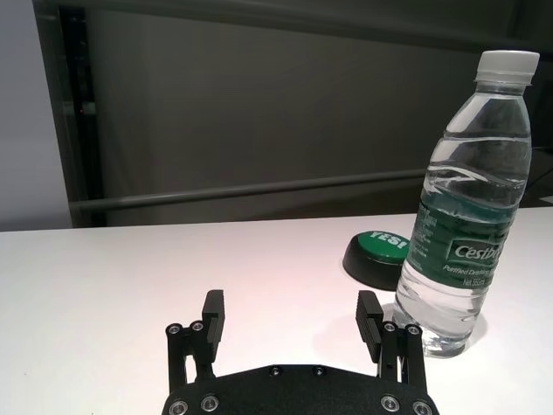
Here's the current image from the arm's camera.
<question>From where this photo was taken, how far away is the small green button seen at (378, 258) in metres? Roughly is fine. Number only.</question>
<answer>0.36</answer>
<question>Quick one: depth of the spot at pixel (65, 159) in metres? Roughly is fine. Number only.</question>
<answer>0.49</answer>
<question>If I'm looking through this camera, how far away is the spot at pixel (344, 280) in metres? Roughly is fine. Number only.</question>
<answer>0.38</answer>
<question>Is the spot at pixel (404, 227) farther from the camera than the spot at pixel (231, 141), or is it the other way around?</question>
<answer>spot at pixel (231, 141)</answer>
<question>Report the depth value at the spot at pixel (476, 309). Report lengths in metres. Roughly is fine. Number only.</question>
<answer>0.26</answer>
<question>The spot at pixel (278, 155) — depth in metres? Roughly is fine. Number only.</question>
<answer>0.99</answer>
